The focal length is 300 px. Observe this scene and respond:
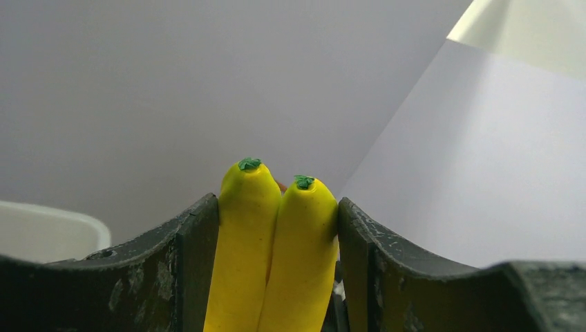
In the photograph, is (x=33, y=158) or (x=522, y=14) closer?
(x=33, y=158)

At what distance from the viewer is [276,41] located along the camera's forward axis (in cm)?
61.6

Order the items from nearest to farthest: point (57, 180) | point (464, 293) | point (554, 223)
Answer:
point (464, 293) → point (57, 180) → point (554, 223)

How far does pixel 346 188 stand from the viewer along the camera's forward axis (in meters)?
1.004

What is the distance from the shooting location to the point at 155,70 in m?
0.517

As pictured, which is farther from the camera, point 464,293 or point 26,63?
point 26,63

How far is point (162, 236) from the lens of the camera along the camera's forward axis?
92 millimetres

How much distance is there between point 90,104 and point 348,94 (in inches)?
23.19

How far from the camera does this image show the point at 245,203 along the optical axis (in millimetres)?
126

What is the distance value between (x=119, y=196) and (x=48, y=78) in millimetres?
245

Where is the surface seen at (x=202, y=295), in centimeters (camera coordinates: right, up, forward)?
(-3.6, -5.1, 11.9)

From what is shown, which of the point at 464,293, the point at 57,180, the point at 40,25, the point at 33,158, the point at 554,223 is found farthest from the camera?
the point at 554,223

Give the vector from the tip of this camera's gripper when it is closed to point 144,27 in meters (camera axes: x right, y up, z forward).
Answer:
(-0.233, 0.245, 0.329)

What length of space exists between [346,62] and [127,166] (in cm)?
55.2

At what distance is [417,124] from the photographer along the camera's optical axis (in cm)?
89.4

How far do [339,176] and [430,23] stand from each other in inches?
20.35

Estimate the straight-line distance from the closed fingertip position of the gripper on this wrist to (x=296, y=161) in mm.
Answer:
677

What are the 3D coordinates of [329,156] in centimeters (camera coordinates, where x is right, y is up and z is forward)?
(11.0, 3.3, 88.9)

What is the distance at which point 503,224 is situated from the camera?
69.0cm

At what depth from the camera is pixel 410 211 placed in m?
0.840

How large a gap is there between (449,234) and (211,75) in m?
0.685

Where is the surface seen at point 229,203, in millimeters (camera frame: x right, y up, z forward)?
(-27, -15, 129)

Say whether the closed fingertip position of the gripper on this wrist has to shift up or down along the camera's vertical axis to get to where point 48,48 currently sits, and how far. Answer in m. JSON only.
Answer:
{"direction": "up", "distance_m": 0.189}

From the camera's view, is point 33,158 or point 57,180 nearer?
point 33,158

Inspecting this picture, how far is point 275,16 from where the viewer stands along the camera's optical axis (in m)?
0.588

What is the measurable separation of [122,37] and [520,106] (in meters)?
0.874

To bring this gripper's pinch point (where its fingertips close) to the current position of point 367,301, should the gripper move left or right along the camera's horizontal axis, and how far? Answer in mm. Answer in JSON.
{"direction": "right", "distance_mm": 30}
